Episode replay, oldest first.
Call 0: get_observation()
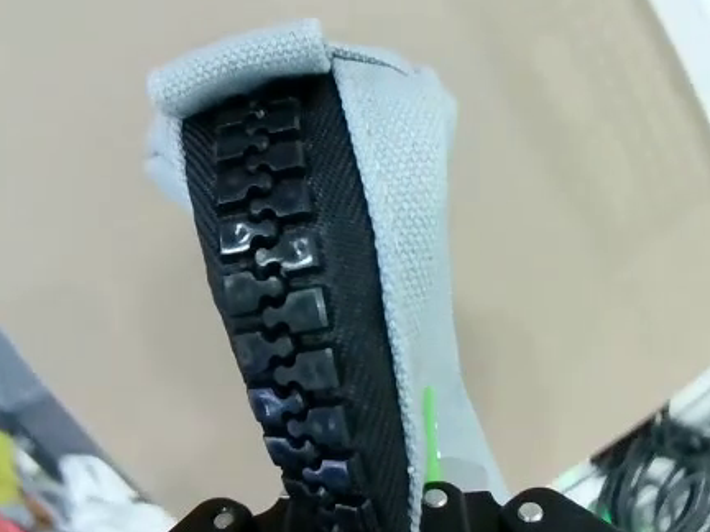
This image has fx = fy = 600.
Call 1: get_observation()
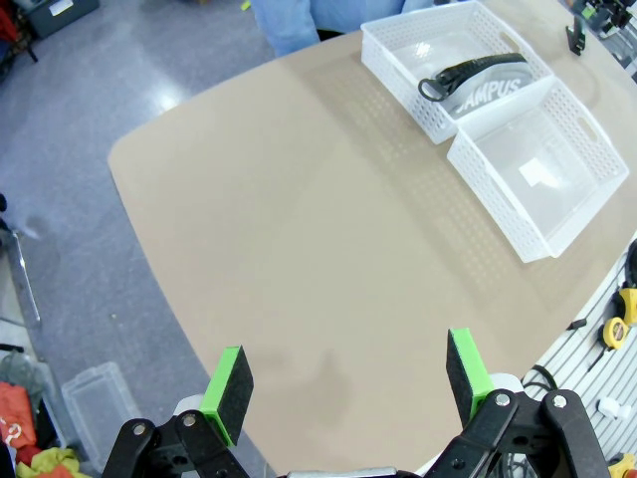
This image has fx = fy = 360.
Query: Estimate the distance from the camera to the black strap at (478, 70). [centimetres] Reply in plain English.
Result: Close to 44.2 cm.
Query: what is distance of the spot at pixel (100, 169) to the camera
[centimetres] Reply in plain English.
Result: 142.6 cm.
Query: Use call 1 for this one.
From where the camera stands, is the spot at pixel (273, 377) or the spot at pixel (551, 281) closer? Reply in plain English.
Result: I'd say the spot at pixel (273, 377).
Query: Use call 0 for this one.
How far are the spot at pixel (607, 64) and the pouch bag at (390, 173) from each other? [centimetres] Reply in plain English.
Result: roughly 26.8 cm
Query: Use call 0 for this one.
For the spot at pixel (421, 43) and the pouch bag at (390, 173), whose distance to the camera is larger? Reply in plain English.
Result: The farther one is the spot at pixel (421, 43).
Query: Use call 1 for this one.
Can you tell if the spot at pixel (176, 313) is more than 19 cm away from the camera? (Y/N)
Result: Y
